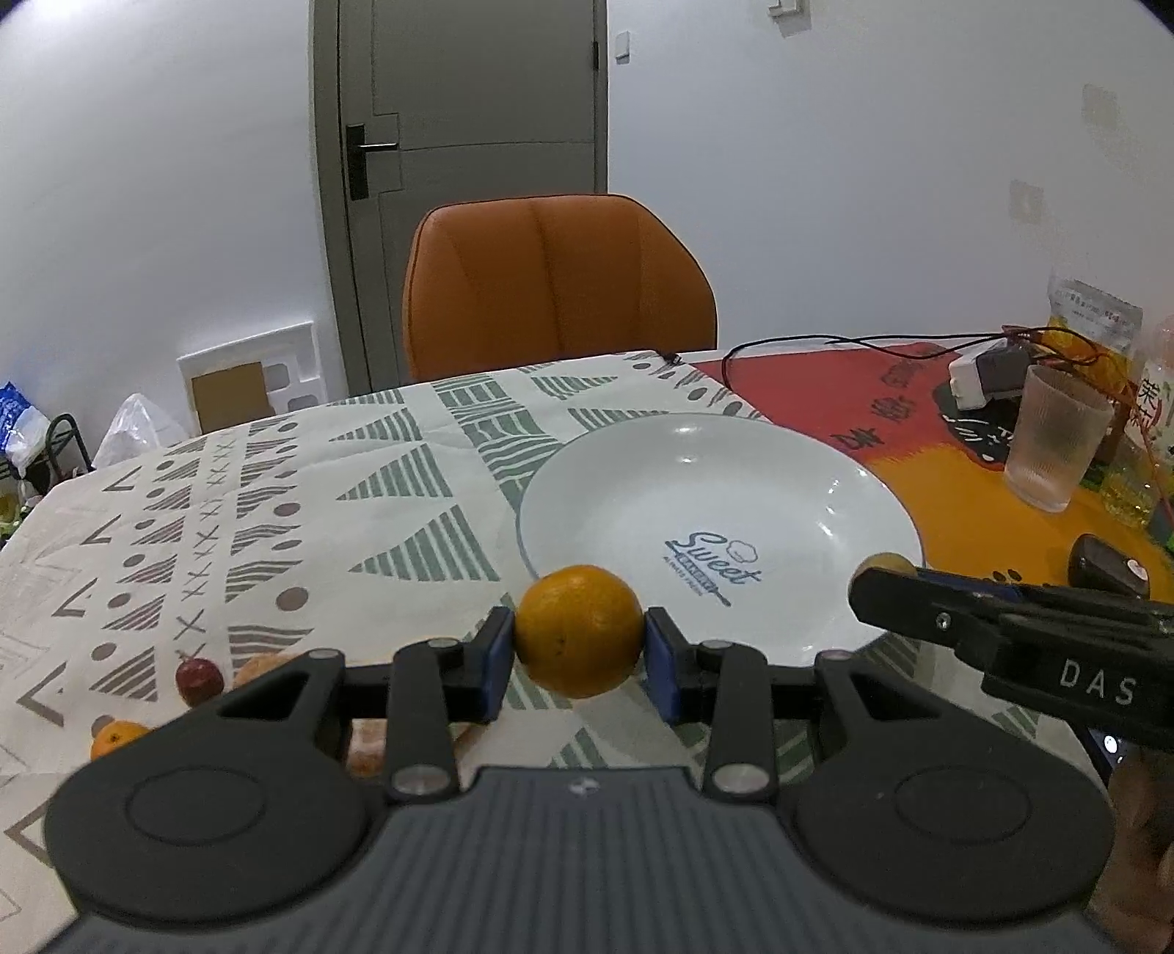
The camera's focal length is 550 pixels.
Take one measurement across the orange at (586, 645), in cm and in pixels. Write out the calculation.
Actual size ≈ 3.5 cm
Endpoints: (552, 572), (608, 690)
Size in the image = √((608 − 552)² + (690 − 572)²) = 131 px
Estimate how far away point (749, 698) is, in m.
0.081
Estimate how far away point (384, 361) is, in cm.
161.3
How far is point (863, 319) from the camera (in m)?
0.867
